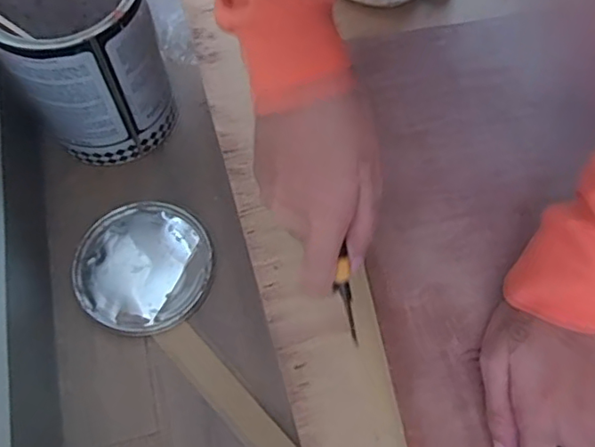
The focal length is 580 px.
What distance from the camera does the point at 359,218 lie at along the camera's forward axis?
1.107 feet

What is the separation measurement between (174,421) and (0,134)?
33.5 centimetres

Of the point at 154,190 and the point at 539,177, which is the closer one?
the point at 539,177

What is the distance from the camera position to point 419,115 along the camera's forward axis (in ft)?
1.511

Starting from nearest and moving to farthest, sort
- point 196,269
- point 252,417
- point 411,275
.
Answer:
point 411,275, point 252,417, point 196,269

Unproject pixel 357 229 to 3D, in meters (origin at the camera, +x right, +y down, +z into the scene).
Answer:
(0.035, 0.003, 0.340)

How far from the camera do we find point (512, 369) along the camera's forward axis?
0.346 metres

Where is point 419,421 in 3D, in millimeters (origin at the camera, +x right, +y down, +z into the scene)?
(75, 122, 361)

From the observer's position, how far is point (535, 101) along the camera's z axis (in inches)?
17.77

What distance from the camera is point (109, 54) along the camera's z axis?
21.62 inches

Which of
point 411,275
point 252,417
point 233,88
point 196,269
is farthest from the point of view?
point 196,269

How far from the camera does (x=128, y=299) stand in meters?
0.624

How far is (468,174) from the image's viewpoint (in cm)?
43.8

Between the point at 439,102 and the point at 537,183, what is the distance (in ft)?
0.323

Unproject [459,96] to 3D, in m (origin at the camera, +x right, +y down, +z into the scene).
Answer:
(0.129, -0.101, 0.466)

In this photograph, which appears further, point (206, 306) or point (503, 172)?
point (206, 306)

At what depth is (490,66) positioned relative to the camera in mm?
471

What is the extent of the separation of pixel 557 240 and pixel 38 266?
51.5cm

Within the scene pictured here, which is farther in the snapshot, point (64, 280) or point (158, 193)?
point (158, 193)

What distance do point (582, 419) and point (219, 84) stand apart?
0.367m

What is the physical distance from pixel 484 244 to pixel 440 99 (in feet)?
0.417

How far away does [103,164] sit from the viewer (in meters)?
0.693

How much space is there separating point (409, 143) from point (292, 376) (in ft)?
0.642
